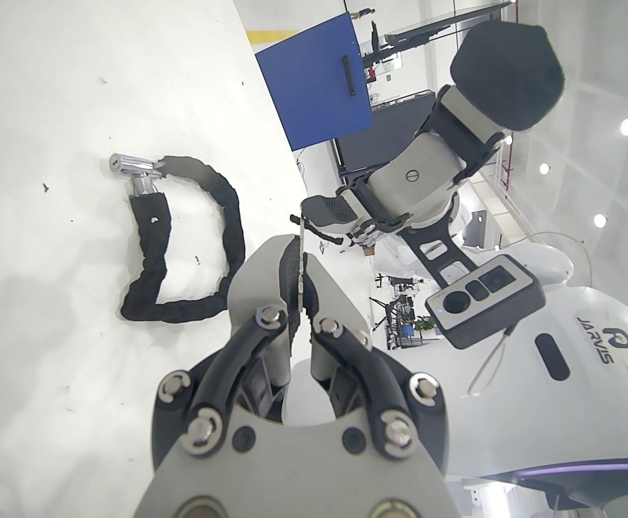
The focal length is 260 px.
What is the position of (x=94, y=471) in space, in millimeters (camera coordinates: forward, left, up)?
(174, 168, -164)

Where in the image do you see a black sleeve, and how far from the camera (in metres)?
(230, 210), 0.375 metres

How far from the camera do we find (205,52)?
401mm

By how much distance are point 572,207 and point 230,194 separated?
6.281 meters

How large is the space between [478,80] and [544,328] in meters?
0.393

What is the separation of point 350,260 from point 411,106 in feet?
7.407

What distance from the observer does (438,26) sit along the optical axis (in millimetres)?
1777

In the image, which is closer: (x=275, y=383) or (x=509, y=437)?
(x=275, y=383)

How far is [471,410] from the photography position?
1.243 ft

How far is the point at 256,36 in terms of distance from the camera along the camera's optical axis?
2085mm

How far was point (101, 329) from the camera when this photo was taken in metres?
0.201

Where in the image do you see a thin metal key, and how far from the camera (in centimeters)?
(301, 265), 12.4 centimeters

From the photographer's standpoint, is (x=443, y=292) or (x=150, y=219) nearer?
(x=443, y=292)

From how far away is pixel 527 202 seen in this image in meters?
5.597

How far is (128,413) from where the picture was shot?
209 millimetres

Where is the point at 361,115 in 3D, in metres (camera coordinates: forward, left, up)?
(1.034, -0.192, 0.575)

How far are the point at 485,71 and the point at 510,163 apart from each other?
7.506 meters

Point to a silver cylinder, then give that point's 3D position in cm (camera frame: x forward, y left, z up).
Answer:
(131,164), at (23.3, 17.5, 9.1)

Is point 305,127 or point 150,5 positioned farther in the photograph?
point 305,127

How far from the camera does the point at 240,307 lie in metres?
0.100
